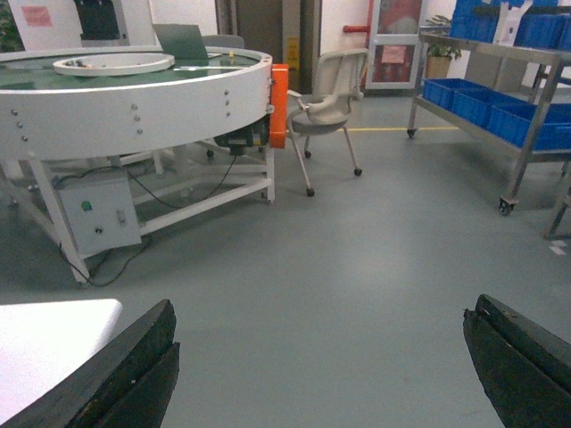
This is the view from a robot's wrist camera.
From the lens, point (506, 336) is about 85 mm away.
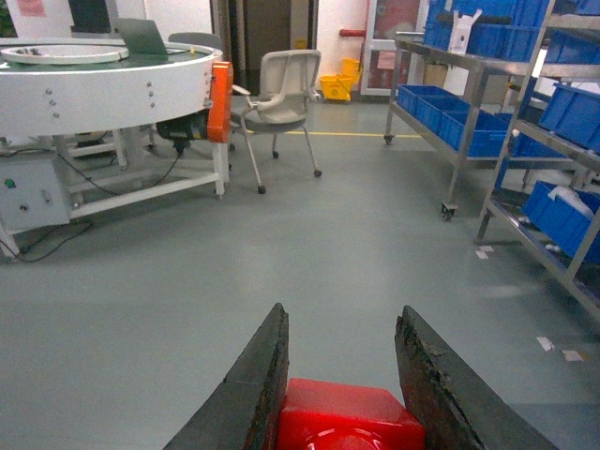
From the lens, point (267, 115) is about 2374 mm away.
